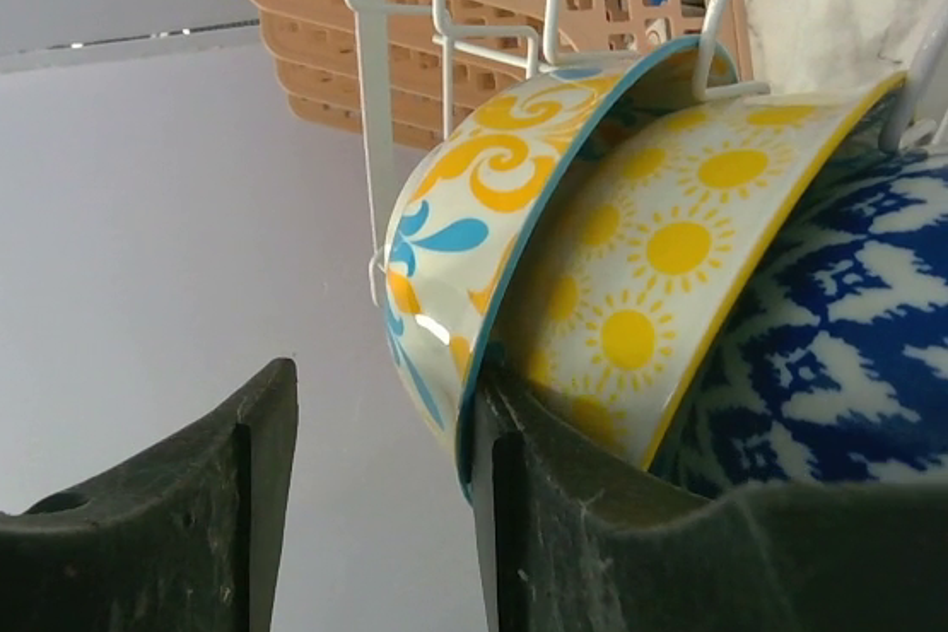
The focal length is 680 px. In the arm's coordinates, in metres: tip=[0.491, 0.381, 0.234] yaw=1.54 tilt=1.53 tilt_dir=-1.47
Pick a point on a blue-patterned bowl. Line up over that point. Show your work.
Blue-patterned bowl: pixel (824, 383)
Spot straight below the gripper: (404, 369)
Error right in the picture ~ 0.028 m
Error up in the picture ~ 0.048 m, after correcting for the viewing angle (in raw pixels, the point is below the landing spot)
Picture right, in the arm's axes = (cos(yaw), sin(yaw)) = (cos(1.54), sin(1.54)) = (0.031, 1.000)
Picture up, in the arm's axes = (-sin(yaw), cos(yaw)) = (-1.000, 0.031)
Move = error right * picture right + error up * picture up = 0.028 * (0.031, 1.000) + 0.048 * (-1.000, 0.031) = (-0.047, 0.029) m
New position = tip + move = (0.491, 0.381) + (-0.047, 0.029) = (0.444, 0.410) m
Length of the move = sqrt((-0.047)**2 + 0.029**2) = 0.055 m
Lined up before the move (within 0.02 m)? 0.055 >= 0.02, so no
